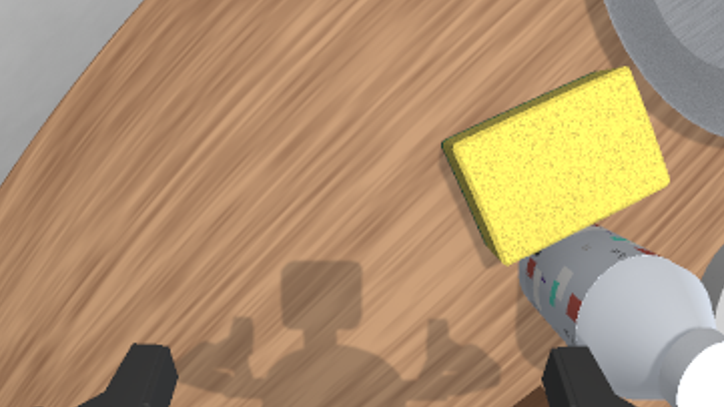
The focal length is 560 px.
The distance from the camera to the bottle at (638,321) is 17.6 centimetres.
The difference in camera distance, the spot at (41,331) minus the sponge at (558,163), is 5.4 centimetres.
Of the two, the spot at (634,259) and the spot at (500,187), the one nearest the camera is the spot at (634,259).
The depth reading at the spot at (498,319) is 30.0 centimetres.
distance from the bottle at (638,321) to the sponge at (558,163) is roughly 9.2 centimetres
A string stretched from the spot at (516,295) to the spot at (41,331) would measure 28.4 centimetres.
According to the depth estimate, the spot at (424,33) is 27.7 centimetres from the camera.
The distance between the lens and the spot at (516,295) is 29.8 centimetres.
